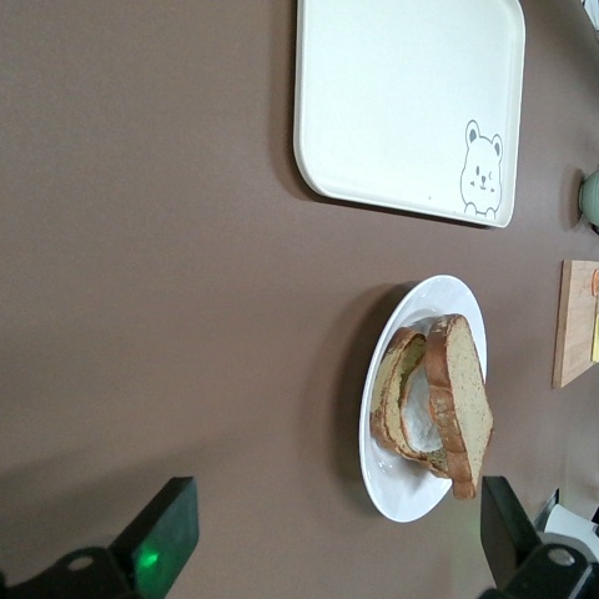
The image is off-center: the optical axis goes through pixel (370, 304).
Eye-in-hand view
<question>Determine the 3D coordinates of the slice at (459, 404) in the camera frame, defined as x right, y down, z forward, and express them in centimeters.</question>
<answer>[7.4, 8.3, 40.3]</answer>
